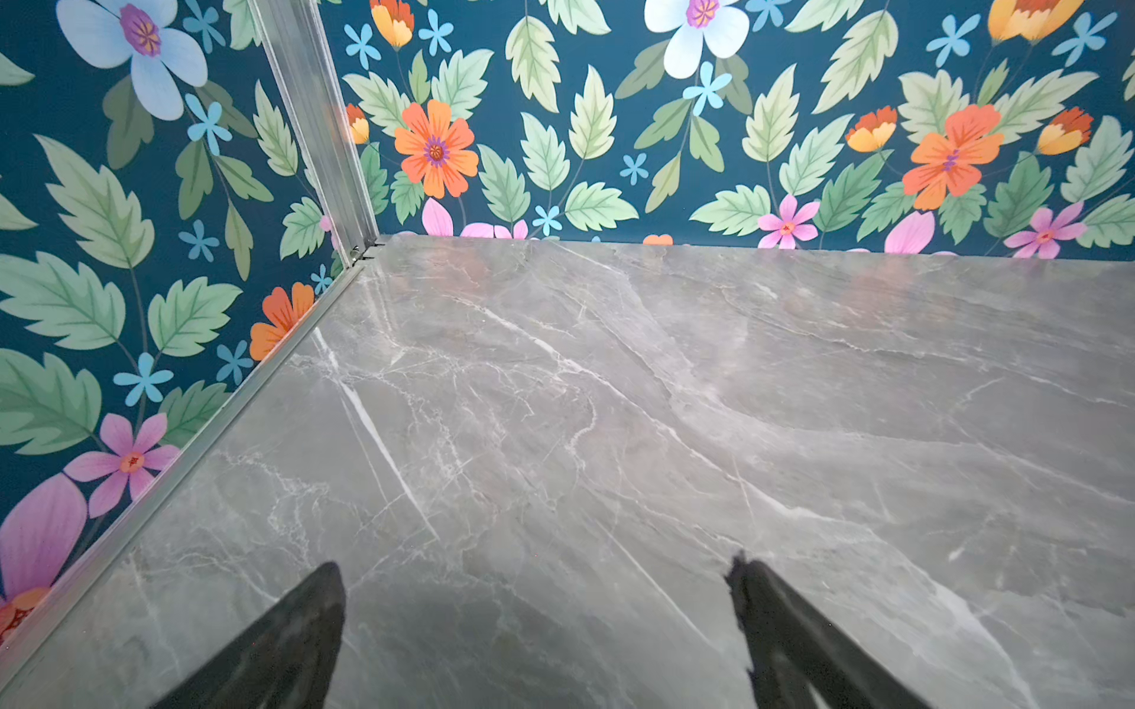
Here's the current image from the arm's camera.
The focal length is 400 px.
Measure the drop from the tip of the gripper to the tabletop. Roughly 8.6 centimetres
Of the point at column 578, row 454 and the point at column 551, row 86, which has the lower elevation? The point at column 578, row 454
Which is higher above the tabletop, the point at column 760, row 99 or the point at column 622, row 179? The point at column 760, row 99
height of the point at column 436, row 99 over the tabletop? Roughly 11.4 centimetres
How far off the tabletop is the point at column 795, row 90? Roughly 12.0 centimetres
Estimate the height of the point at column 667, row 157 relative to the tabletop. Roughly 6.8 centimetres
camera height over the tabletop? Roughly 18.6 centimetres
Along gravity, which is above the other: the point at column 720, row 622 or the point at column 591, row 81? The point at column 591, row 81
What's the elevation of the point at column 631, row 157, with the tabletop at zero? Roughly 6.8 centimetres
